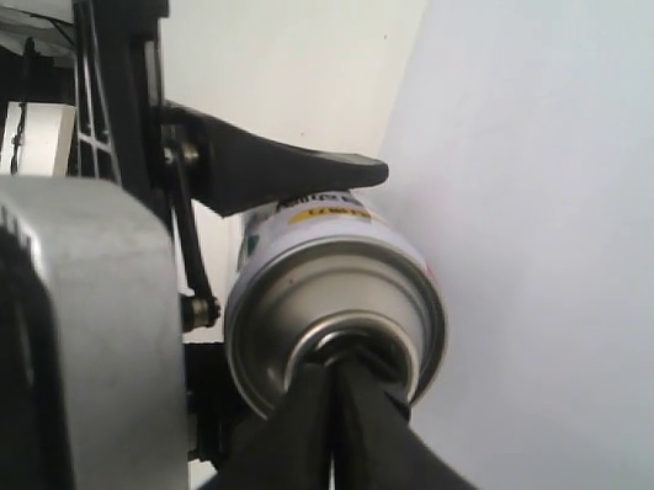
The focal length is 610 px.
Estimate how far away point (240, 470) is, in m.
0.077
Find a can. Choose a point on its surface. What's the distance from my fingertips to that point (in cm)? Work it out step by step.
Where the fingertips would meet: at (332, 440), depth: about 12.0 cm
Can: at (331, 286), depth: about 14.2 cm
Ahead = object depth - fingertip depth = 14.2 - 12.0 = 2.2 cm
Right of the fingertips: about 0.0 cm
Down from the fingertips: about -3.0 cm
Total distance = sqrt(ahead^2 + right^2 + down^2) = sqrt(2.2^2 + 0.0^2 + (-3.0)^2) = 3.7 cm
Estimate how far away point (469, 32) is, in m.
0.237
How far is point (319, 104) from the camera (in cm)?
32.4
